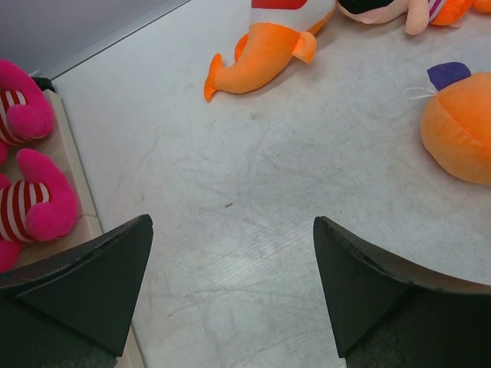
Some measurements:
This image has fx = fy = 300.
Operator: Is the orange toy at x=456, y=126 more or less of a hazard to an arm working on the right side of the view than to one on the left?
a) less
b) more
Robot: b)
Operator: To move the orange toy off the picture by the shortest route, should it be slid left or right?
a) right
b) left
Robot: a)
